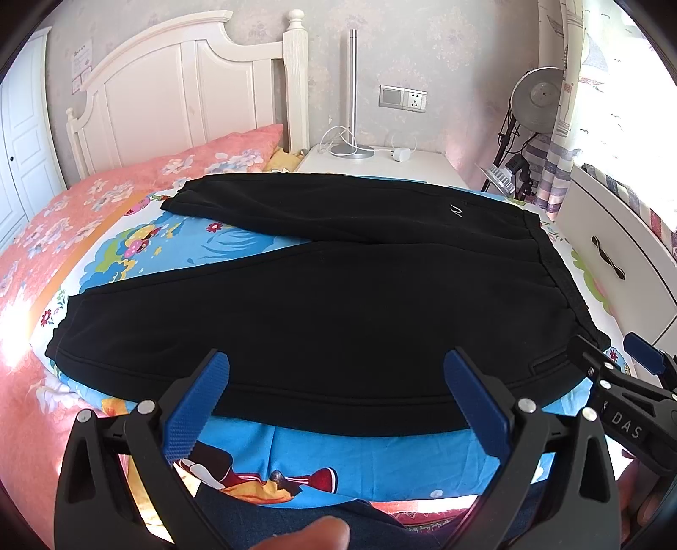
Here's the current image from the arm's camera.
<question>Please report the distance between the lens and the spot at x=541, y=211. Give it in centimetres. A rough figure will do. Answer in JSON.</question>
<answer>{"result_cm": 53}</answer>
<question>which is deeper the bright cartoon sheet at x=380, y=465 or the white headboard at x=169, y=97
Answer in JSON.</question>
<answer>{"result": "white headboard"}</answer>
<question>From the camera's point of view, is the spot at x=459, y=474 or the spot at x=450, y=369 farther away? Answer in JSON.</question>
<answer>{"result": "spot at x=459, y=474"}</answer>
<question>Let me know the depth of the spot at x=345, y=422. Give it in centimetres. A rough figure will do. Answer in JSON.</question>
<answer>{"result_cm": 20}</answer>
